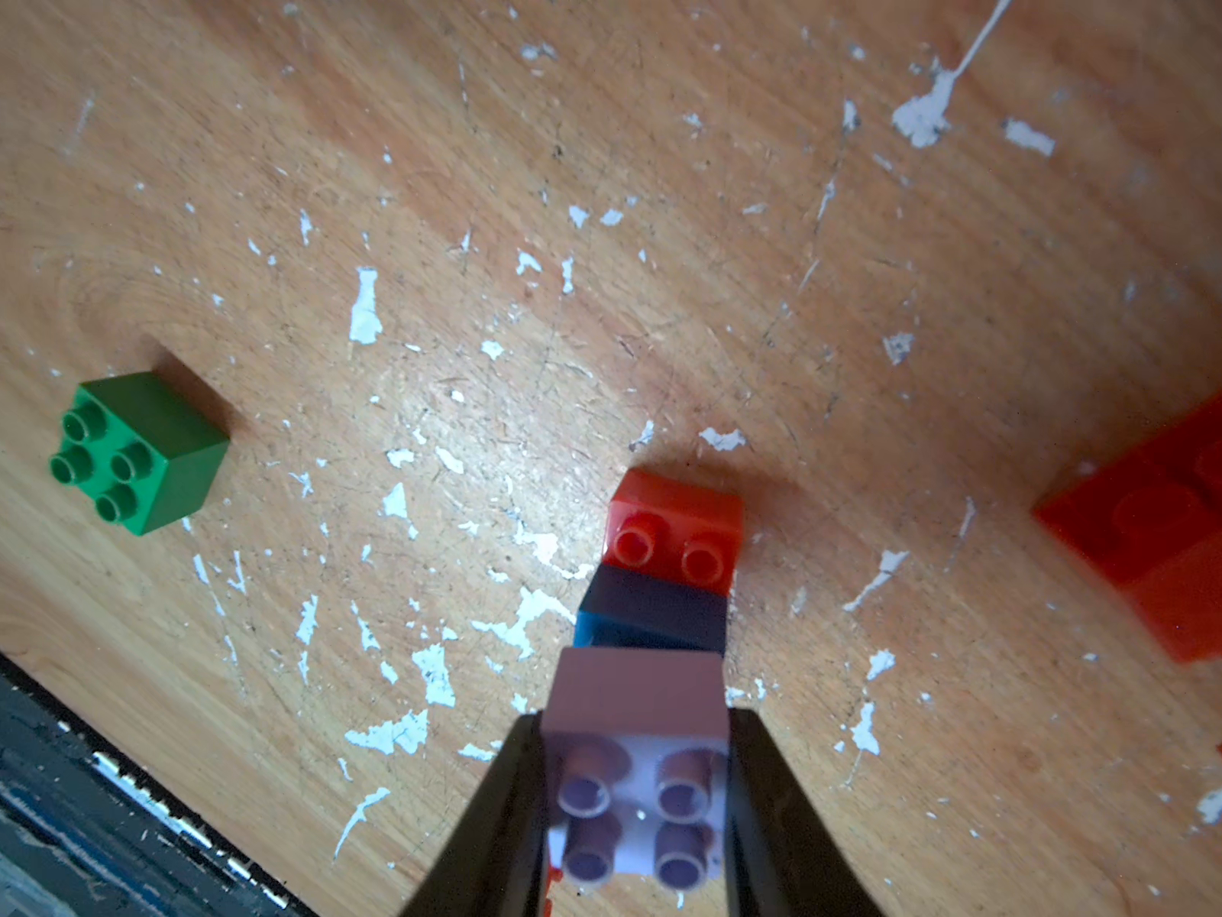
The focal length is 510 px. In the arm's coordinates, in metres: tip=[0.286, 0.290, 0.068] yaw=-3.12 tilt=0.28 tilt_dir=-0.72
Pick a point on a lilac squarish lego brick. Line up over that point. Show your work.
Lilac squarish lego brick: at (638, 794)
Where the gripper would land: (641, 741)
Error right in the picture ≈ 0.002 m
Error up in the picture ≈ -0.003 m
Picture right, in the arm's axes = (cos(yaw), sin(yaw)) = (cos(-3.12), sin(-3.12)) = (-1.000, -0.022)
Picture up, in the arm's axes = (-sin(yaw), cos(yaw)) = (0.022, -1.000)
Move = error right · picture right + error up · picture up = 0.002 · (-1.000, -0.022) + (-0.003) · (0.022, -1.000) = (-0.002, 0.003) m
New position = tip + move = (0.286, 0.290) + (-0.002, 0.003) = (0.284, 0.293) m
Length of the move = √((-0.002)² + 0.003²) = 0.004 m
Lined up to begin with (within 0.02 m)? 0.004 < 0.02, so yes
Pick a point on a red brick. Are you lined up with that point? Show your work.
Red brick: at (674, 529)
Where the gripper would land: (641, 741)
Error right in the picture ≈ 0.001 m
Error up in the picture ≈ 0.024 m
Picture right, in the arm's axes = (cos(yaw), sin(yaw)) = (cos(-3.12), sin(-3.12)) = (-1.000, -0.022)
Picture up, in the arm's axes = (-sin(yaw), cos(yaw)) = (0.022, -1.000)
Move = error right · picture right + error up · picture up = 0.001 · (-1.000, -0.022) + 0.024 · (0.022, -1.000) = (0.000, -0.024) m
New position = tip + move = (0.286, 0.290) + (0.000, -0.024) = (0.286, 0.266) m
Length of the move = √(0.000² + (-0.024)²) = 0.024 m
Lined up (within 0.02 m)? 0.024 ≥ 0.02, so no
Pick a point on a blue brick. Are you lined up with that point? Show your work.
Blue brick: at (649, 616)
Where the gripper would land: (641, 741)
Error right in the picture ≈ -0.002 m
Error up in the picture ≈ 0.011 m
Picture right, in the arm's axes = (cos(yaw), sin(yaw)) = (cos(-3.12), sin(-3.12)) = (-1.000, -0.022)
Picture up, in the arm's axes = (-sin(yaw), cos(yaw)) = (0.022, -1.000)
Move = error right · picture right + error up · picture up = -0.002 · (-1.000, -0.022) + 0.011 · (0.022, -1.000) = (0.002, -0.011) m
New position = tip + move = (0.286, 0.290) + (0.002, -0.011) = (0.288, 0.279) m
Length of the move = √(0.002² + (-0.011)²) = 0.011 m
Lined up (within 0.02 m)? 0.011 < 0.02, so yes
